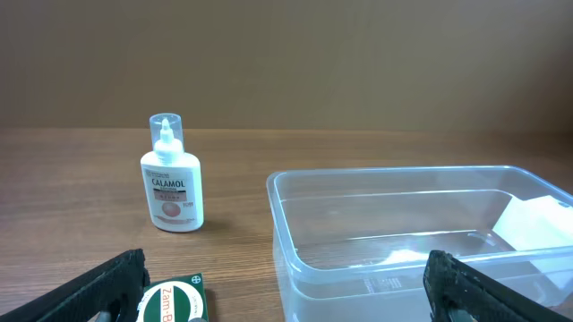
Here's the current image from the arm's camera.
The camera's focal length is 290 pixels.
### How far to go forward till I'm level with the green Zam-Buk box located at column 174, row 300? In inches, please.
3.6in.

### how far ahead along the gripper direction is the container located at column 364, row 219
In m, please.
0.211m.

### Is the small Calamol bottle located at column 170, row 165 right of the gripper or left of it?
Left.

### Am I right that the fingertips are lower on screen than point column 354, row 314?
Nope.

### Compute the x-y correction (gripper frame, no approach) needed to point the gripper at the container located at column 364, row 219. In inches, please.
Right 3.7in, down 5.6in.

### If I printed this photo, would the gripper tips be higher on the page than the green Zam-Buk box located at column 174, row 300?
Yep.

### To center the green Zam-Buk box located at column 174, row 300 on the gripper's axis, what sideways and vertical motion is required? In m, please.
Left 0.092m, down 0.135m.

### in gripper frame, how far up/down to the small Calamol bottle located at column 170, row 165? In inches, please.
Down 2.4in.

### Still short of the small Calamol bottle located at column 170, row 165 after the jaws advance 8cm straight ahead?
Yep.

